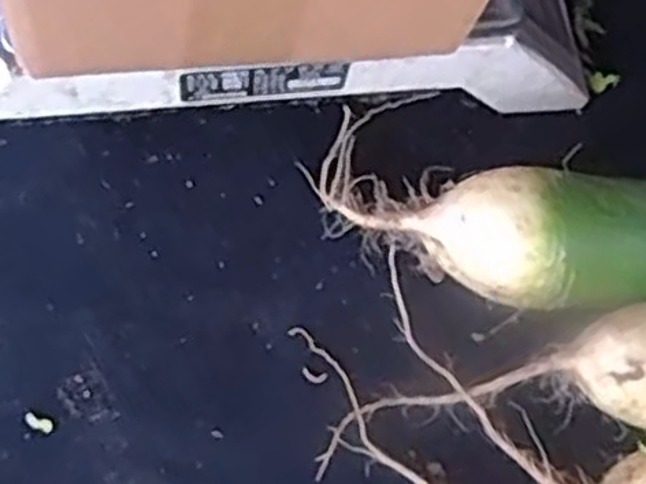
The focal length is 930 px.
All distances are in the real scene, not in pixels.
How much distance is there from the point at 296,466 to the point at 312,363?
0.05 m

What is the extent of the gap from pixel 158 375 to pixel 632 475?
0.735 ft

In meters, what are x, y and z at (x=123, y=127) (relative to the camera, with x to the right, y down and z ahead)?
(-0.103, -0.059, 0.479)

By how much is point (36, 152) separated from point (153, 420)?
150 mm

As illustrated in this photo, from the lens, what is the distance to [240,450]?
44.1 cm

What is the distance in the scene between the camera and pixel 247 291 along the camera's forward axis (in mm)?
466

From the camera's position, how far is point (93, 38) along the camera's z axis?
0.34 meters

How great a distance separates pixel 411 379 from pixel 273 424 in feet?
0.23

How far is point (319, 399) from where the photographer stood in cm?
45.1

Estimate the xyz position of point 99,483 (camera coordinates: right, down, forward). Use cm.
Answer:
(-10.4, 11.2, 43.0)

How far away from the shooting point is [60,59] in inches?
13.97

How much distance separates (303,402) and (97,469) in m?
0.10

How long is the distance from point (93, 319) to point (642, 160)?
0.37 m

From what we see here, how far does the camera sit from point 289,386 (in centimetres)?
45.3

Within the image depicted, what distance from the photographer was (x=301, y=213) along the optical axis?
0.48 meters

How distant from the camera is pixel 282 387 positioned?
0.45 meters

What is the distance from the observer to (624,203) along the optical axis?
44.2cm

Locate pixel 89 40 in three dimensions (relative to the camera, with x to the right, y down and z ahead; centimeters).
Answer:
(-8.6, -7.4, 34.1)
